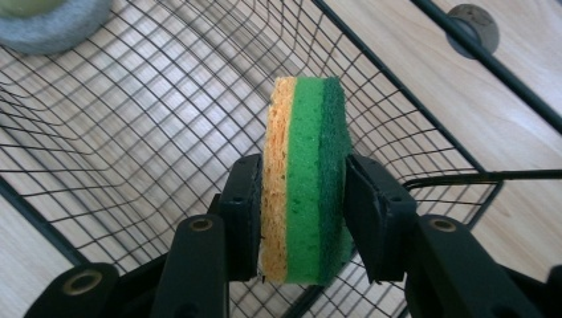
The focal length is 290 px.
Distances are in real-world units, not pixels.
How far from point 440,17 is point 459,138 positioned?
160 mm

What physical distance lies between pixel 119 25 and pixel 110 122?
0.226 ft

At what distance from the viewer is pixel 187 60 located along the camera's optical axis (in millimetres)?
199

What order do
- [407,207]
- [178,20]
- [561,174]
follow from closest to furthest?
[407,207]
[561,174]
[178,20]

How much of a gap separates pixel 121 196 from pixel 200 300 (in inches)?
6.15

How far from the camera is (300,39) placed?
0.698 ft

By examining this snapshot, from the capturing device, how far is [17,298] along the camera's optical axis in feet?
0.54

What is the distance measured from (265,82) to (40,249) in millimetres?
173

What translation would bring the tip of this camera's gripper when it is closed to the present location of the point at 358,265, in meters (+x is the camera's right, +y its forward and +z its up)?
(0.042, 0.076, -0.064)

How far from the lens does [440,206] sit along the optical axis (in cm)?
20.6

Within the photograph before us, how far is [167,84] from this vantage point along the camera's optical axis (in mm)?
195

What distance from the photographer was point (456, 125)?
21.9cm

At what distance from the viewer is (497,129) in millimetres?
223

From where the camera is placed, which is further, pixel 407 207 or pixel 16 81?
pixel 16 81

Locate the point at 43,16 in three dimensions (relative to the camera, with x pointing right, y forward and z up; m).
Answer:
(-0.140, 0.169, 0.084)

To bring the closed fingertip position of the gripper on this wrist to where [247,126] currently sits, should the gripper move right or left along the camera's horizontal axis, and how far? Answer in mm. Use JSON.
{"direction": "left", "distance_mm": 32}

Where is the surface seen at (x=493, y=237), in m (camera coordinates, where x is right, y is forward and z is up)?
(0.156, 0.209, -0.058)

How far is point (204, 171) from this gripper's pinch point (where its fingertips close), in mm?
96

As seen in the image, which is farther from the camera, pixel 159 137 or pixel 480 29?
pixel 480 29

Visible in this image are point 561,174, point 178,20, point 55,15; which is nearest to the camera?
point 561,174

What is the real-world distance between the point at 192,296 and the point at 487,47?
287 mm

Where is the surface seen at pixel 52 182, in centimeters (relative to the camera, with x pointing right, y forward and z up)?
(-14.0, 17.5, -1.4)

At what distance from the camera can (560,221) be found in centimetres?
21.8

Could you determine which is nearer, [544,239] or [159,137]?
[159,137]

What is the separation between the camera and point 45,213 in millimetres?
172

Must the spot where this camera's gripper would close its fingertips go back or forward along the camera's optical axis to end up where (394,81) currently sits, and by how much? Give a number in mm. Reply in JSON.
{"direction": "forward", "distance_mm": 21}

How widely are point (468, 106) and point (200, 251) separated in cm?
23.8
